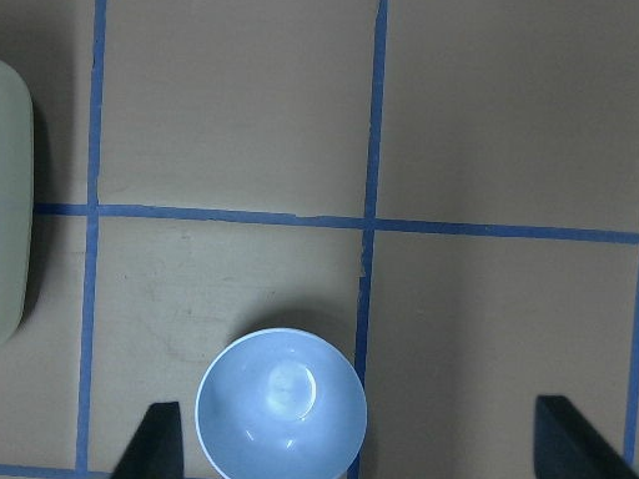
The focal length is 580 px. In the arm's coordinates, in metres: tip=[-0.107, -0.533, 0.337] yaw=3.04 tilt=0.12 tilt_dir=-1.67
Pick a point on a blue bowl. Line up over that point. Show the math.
Blue bowl: pixel (278, 404)
Going straight down, the gripper lands at: (327, 272)
Gap right in the image ≈ -0.045 m
Gap up in the image ≈ -0.115 m
Image right, in the arm's axes = (cos(yaw), sin(yaw)) = (cos(3.04), sin(3.04)) = (-0.995, 0.101)
Image up, in the arm's axes = (-sin(yaw), cos(yaw)) = (-0.101, -0.995)
Move = gap right × image right + gap up × image up = -0.045 × (-0.995, 0.101) + (-0.115) × (-0.101, -0.995) = (0.056, 0.110) m
New position = tip + move = (-0.107, -0.533) + (0.056, 0.110) = (-0.051, -0.423) m
Distance to move = √(0.056² + 0.110²) = 0.123 m
Lined up before the move (within 0.02 m)? 0.123 ≥ 0.02, so no
